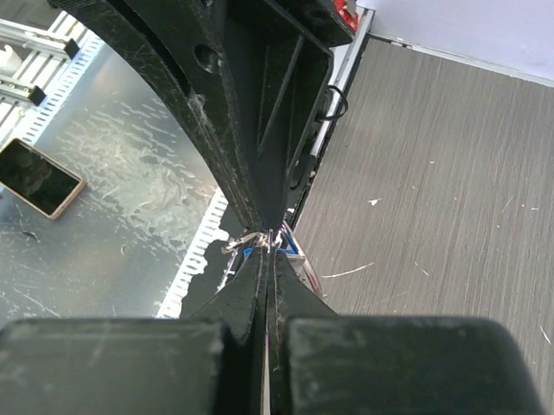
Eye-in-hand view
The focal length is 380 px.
The picture puts the phone near (34, 178) at a depth of 609 millimeters.
The estimated distance from the point at (234, 37) to the point at (16, 169) is 644 millimeters.
Measured in 3D, the distance from the point at (227, 38) to the phone near (34, 178) is 620 millimeters.
A string stretched from the point at (462, 57) to the point at (41, 169) would measure 774 millimeters.
